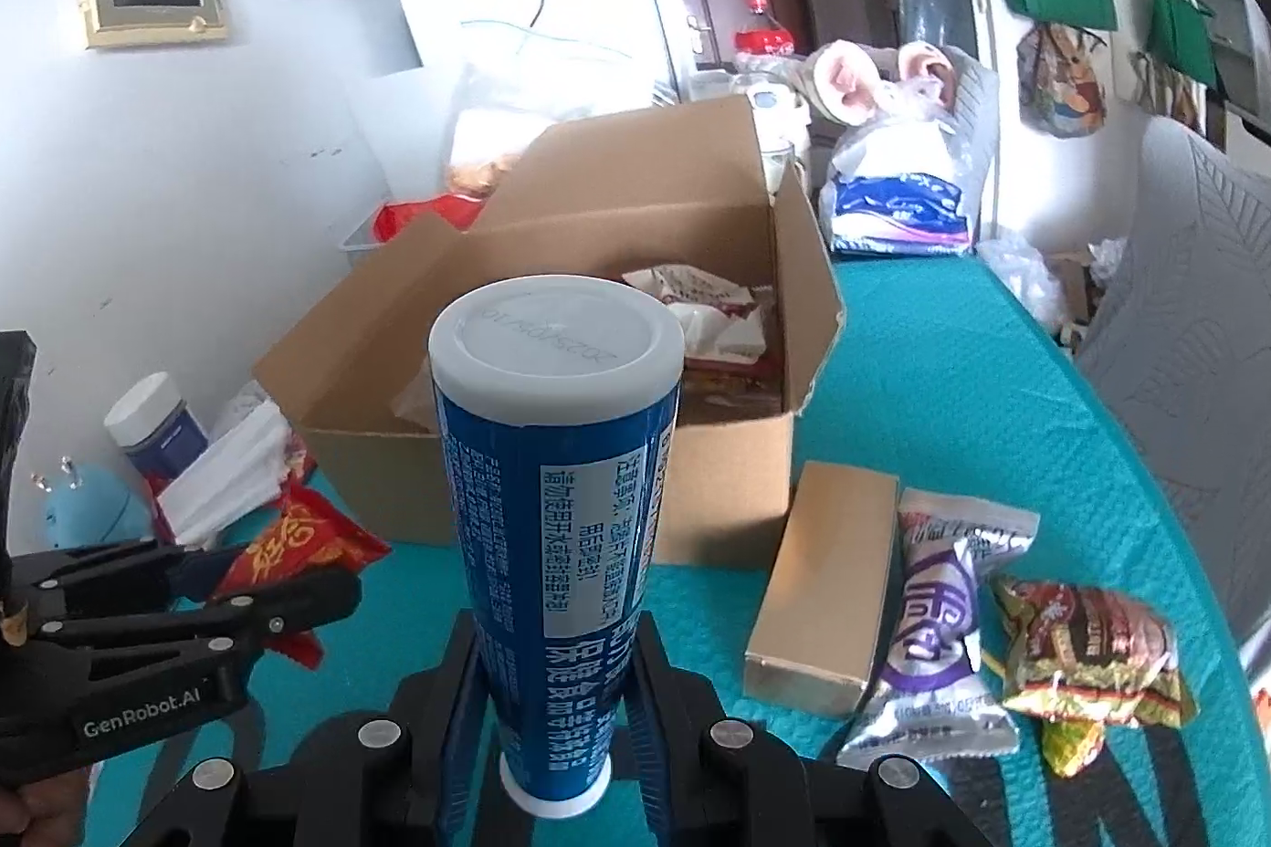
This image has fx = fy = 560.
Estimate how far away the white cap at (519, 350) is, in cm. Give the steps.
Actual size ≈ 3.1 cm
Opposite edges: (429, 350), (684, 350)
Apparent size = 684 − 429 = 255 px
Depth = focal length × actual size / apparent size = 560 × 3.1 / 255 = 6.8 cm
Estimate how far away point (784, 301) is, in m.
0.239
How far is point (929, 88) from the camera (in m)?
0.359
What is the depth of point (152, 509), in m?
0.358
